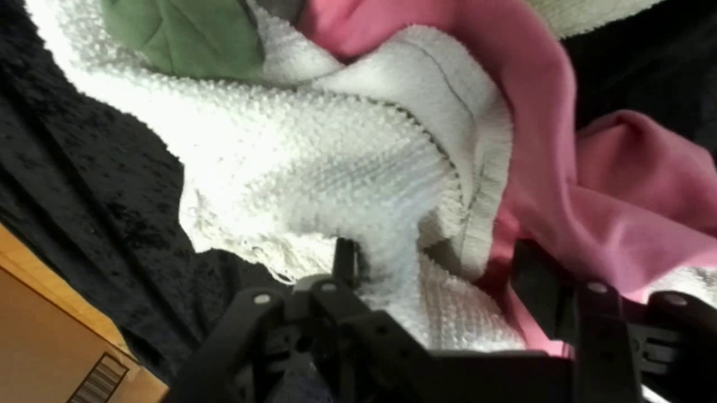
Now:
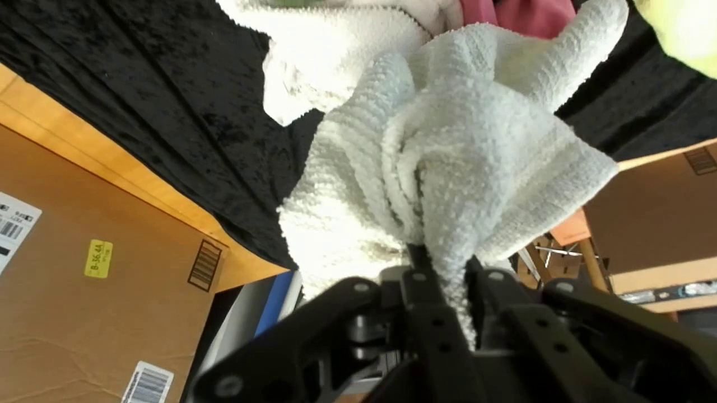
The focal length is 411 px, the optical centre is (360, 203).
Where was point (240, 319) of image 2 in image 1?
out of view
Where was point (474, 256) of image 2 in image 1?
moved
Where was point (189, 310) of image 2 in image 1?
out of view
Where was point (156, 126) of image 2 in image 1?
[44, 205]
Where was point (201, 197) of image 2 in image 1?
[103, 304]
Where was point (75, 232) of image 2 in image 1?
out of view
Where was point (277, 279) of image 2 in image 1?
hidden
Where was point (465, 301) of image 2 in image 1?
moved
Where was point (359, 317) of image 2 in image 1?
on the gripper
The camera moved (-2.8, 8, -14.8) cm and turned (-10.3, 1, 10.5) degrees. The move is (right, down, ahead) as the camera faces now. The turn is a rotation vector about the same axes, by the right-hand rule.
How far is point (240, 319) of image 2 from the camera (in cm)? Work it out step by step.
Match in image 1: out of view, so can't triangulate
Estimated depth ≈ 143.0 cm
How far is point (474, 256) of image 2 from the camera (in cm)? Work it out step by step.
Match in image 1: it moved, so can't triangulate
Estimated depth ≈ 14.5 cm
